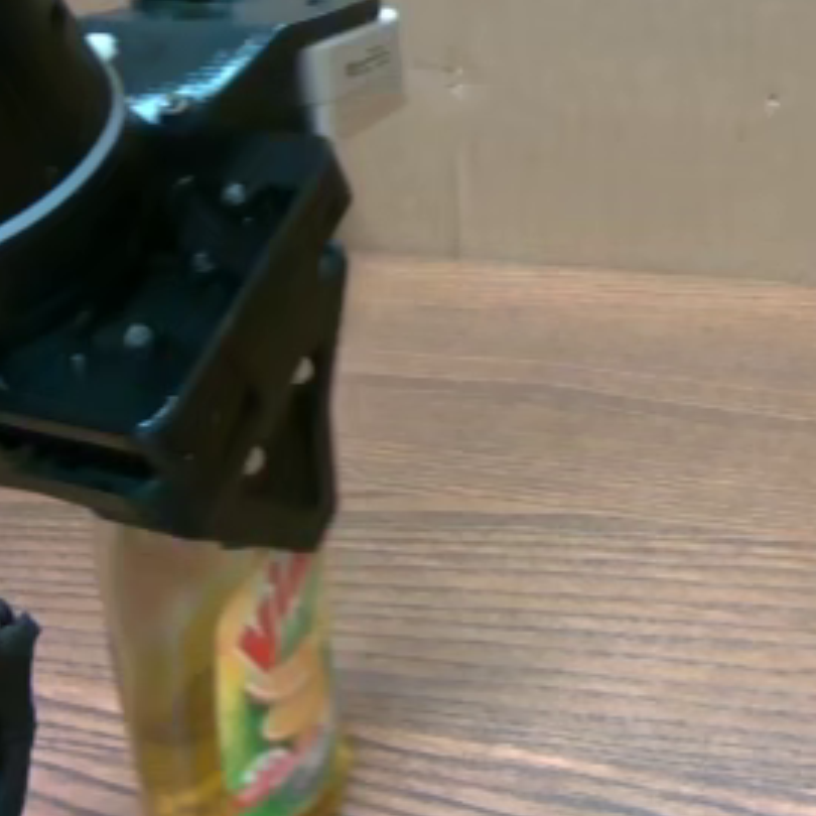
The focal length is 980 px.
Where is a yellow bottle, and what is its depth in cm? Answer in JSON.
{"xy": [219, 612], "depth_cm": 22.4}
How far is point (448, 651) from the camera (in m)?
0.342
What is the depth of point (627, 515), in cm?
41.1
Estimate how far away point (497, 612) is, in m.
0.359
